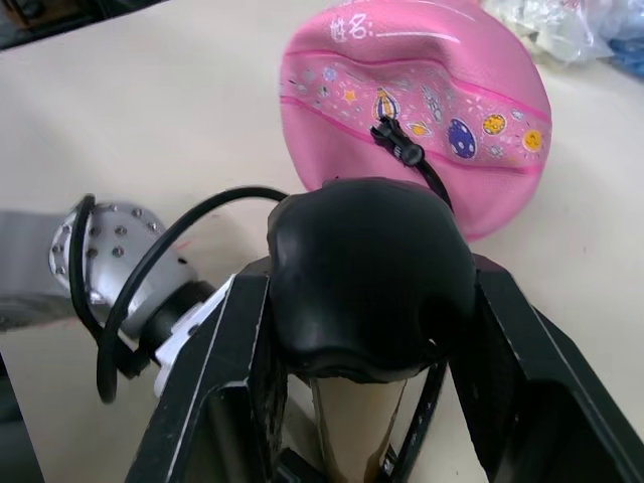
camera depth of the black T-handle seen at (369, 270) (inches): 2.6
greater camera distance (pixel (35, 299), pixel (598, 84)): pixel (598, 84)
depth at pixel (57, 277) (inches): 7.8
farther from viewpoint pixel (408, 160) vs pixel (111, 243): pixel (408, 160)
pixel (525, 139) depth from viewpoint (inches): 8.6
pixel (147, 284) depth from viewpoint (inches): 7.5
3D dist the black T-handle seen at (369, 270) to pixel (525, 139) (inches): 7.7
